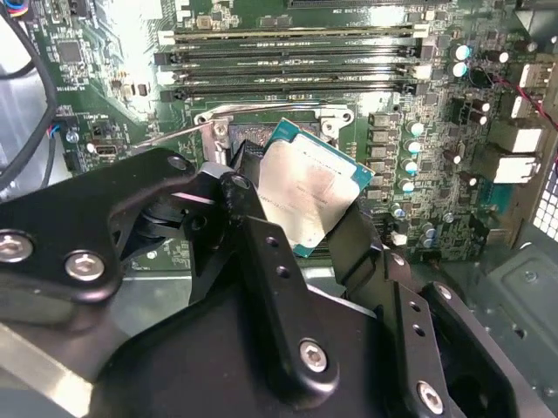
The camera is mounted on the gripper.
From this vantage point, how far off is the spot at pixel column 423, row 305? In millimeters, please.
100 mm
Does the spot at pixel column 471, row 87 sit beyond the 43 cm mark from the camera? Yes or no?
no
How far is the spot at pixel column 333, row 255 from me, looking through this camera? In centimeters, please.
14.9 cm
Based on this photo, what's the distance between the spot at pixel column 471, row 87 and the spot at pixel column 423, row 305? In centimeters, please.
17.8 cm
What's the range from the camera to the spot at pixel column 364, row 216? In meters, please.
0.145 m
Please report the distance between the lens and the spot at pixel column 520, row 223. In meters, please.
0.230 m
